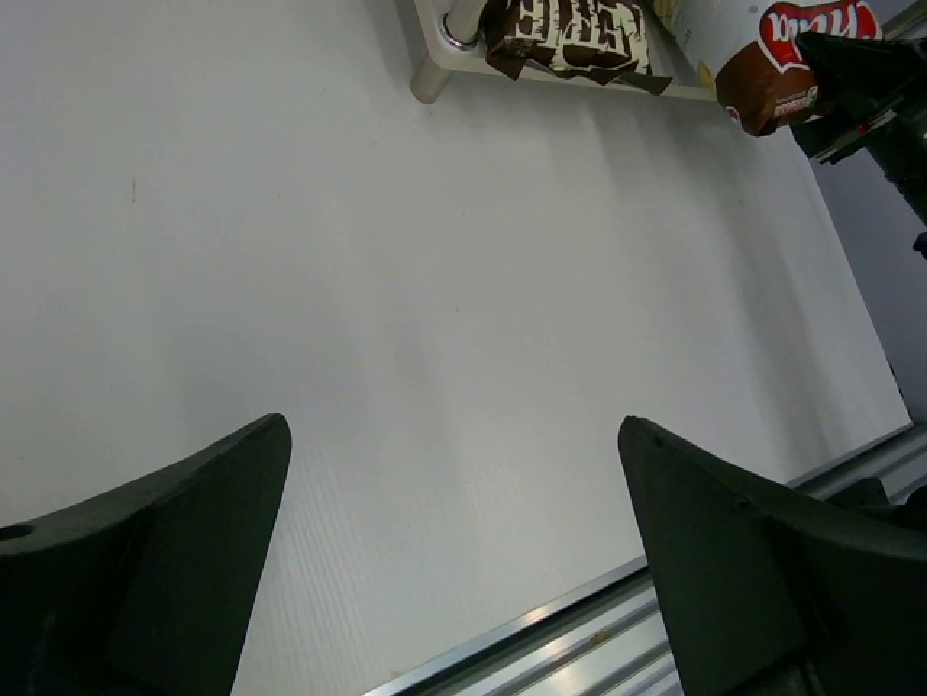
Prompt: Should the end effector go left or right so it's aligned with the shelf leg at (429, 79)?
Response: left

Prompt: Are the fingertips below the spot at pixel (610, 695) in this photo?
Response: no

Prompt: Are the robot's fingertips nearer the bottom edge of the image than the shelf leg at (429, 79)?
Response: yes

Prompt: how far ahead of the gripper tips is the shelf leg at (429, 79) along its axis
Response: 0.357m

